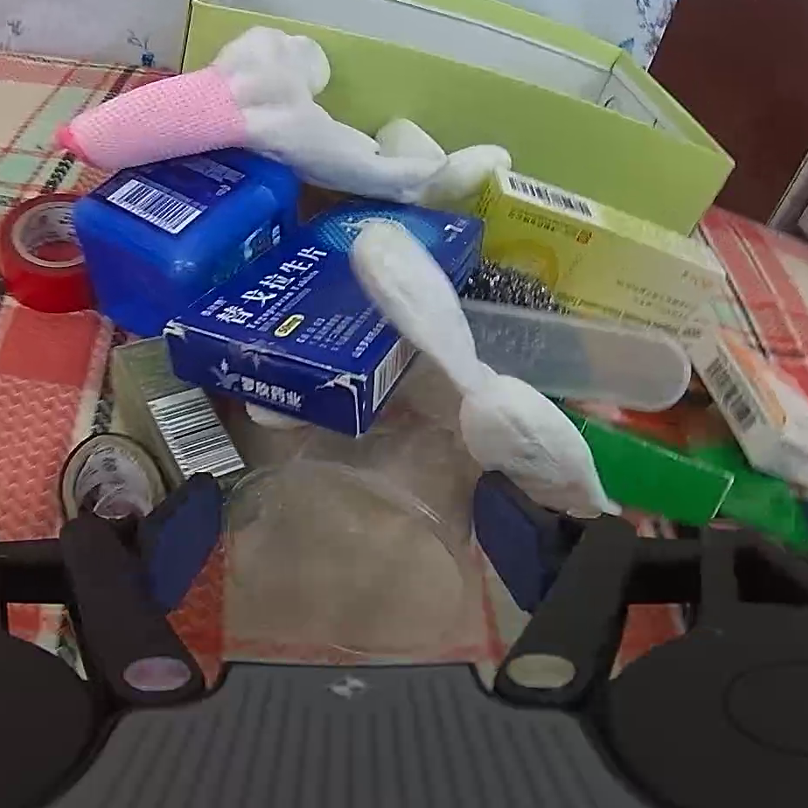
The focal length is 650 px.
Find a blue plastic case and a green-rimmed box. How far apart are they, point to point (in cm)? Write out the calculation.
Blue plastic case: at (169, 229), depth ≈ 18.0 cm
Green-rimmed box: at (479, 71), depth ≈ 25.1 cm
Gap in the image plane ≈ 13.1 cm
Depth gap = 25.1 − 18.0 = 7.1 cm
Straight-line distance = √(gap in the image plane² + depth gap²) = √(13.1² + 7.1²) = 14.9 cm
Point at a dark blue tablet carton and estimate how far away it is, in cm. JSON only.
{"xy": [290, 336], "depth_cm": 16.1}
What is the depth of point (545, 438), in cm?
14.0
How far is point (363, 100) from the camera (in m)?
0.26
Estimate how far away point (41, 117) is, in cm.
29.8
